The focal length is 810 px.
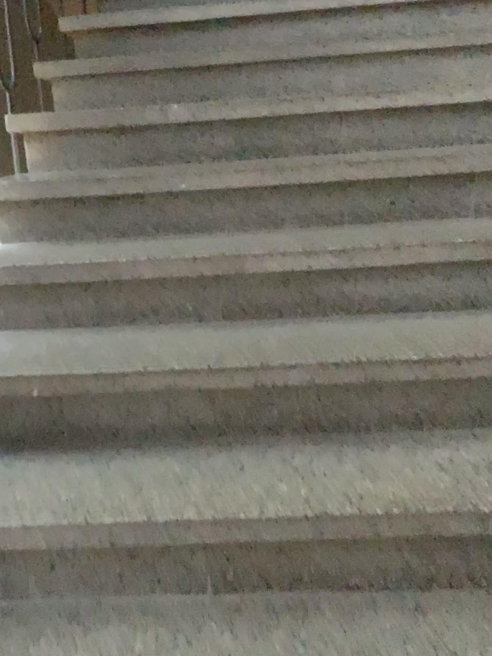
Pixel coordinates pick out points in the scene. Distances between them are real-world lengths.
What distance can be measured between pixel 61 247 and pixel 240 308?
0.46m

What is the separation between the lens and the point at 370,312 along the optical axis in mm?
1803

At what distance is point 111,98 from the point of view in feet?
8.42

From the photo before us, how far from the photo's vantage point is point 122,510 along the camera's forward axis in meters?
1.36

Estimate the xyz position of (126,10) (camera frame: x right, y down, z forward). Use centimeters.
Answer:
(-45, -119, 311)

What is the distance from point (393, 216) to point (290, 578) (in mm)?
1073

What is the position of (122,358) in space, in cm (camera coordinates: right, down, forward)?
(-25, 6, 163)

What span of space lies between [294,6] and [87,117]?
88 centimetres

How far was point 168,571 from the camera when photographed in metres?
1.34

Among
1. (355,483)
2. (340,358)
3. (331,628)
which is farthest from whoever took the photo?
(340,358)

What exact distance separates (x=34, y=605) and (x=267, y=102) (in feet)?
5.52

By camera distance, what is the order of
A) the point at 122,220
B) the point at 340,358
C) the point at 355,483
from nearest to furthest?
the point at 355,483
the point at 340,358
the point at 122,220

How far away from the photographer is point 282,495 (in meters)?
1.37

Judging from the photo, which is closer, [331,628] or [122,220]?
[331,628]

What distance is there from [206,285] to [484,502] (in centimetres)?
81

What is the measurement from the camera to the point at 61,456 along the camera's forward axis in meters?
1.57

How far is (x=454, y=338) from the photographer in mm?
1641

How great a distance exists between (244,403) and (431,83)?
1.31 meters

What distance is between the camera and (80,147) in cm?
239

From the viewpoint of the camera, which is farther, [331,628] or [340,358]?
[340,358]

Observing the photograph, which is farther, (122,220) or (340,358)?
(122,220)

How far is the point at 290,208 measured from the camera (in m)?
2.16

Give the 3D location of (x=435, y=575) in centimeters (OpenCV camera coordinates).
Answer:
(31, 40, 133)
